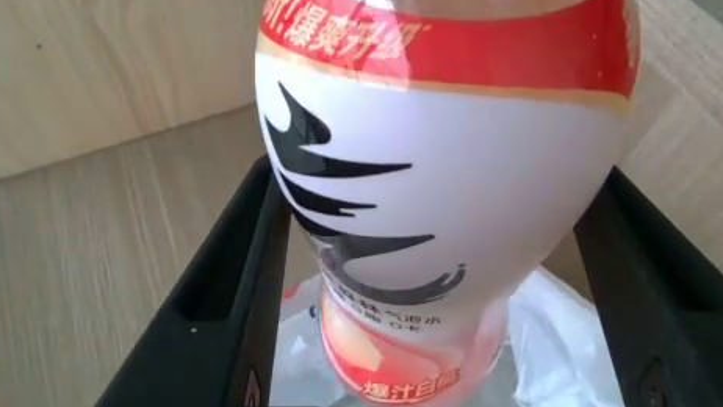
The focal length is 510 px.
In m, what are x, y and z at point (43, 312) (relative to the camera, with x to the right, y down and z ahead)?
(-0.227, 0.077, 0.379)

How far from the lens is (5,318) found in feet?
1.233

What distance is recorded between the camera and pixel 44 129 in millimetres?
422

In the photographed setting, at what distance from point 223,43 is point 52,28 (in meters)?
0.124

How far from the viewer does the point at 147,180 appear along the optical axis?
0.444m

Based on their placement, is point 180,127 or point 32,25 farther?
point 180,127

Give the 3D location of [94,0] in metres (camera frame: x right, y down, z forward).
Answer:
(-0.186, -0.142, 0.364)

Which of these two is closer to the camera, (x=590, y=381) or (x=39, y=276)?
(x=590, y=381)

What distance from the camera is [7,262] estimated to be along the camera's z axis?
0.398 meters

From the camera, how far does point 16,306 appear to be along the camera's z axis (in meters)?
0.381

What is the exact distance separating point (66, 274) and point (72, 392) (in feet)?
0.289

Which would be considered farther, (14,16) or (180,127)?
(180,127)

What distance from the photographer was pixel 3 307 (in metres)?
0.380

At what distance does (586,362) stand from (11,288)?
394 mm

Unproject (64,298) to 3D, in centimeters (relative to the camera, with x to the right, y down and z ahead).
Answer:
(-21.5, 6.9, 38.6)

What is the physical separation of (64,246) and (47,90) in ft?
0.395

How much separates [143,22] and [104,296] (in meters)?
0.207

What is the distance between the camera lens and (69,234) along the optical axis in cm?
41.3

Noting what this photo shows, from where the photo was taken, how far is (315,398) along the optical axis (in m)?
0.337

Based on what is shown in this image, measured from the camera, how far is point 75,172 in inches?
17.45

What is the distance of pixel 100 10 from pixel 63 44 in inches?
1.50
